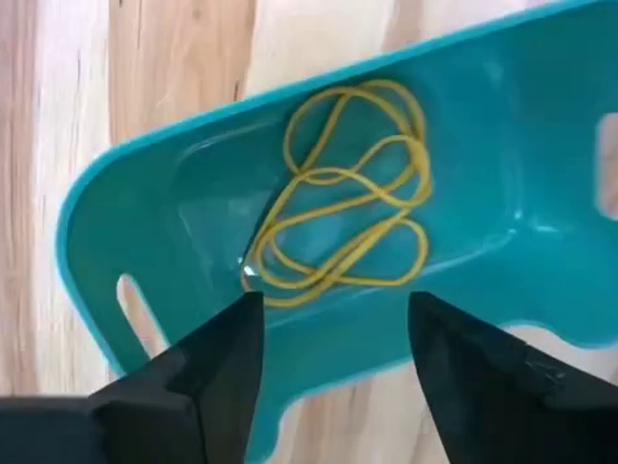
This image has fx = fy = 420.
distance from camera to the spot at x=477, y=257 (cm): 17
distance from camera to the spot at x=366, y=436 (cm): 22
distance from camera to the spot at x=571, y=371 (cm): 7
